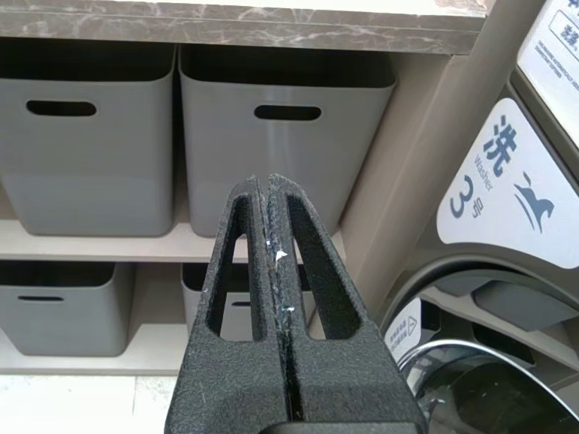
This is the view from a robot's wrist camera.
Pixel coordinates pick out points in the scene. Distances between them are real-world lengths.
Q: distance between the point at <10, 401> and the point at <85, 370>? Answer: 160mm
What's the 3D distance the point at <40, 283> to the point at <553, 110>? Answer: 848mm
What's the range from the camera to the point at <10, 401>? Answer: 943mm
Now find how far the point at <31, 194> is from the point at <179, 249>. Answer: 230mm
